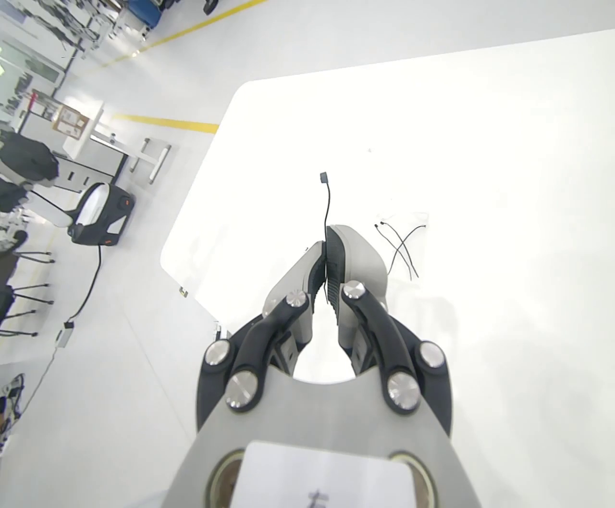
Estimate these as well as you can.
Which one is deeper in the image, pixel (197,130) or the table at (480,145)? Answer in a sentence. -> When the table at (480,145) and pixel (197,130) are compared by camera distance, the farther is pixel (197,130).
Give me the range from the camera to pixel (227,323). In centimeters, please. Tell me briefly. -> In camera coordinates, pixel (227,323) has a depth of 43.0 centimeters.
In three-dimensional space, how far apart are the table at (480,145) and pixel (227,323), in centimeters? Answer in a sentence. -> The actual distance between the table at (480,145) and pixel (227,323) is close to 52.1 centimeters.
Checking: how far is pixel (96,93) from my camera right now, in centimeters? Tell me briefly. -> Pixel (96,93) has a depth from the camera of 389.8 centimeters.
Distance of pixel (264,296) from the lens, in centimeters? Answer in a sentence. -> From where the picture was taken, pixel (264,296) is about 40.5 centimeters away.
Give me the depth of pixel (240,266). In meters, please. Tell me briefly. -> Pixel (240,266) has a depth from the camera of 0.455 meters.
